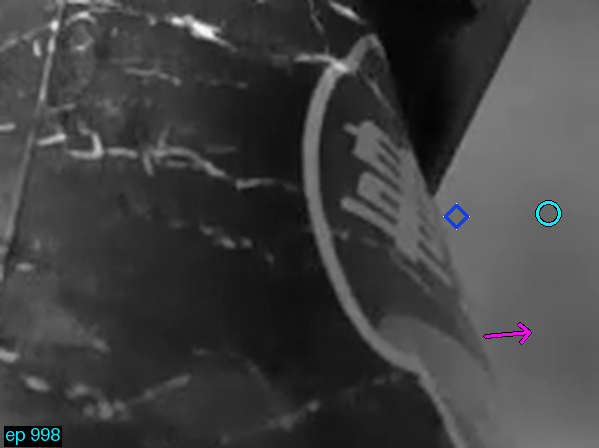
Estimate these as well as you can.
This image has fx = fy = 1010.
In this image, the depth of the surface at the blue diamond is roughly 283 mm.
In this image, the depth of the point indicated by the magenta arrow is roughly 312 mm.
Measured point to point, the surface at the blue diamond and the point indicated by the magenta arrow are 53 mm apart.
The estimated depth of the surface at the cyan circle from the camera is 281 mm.
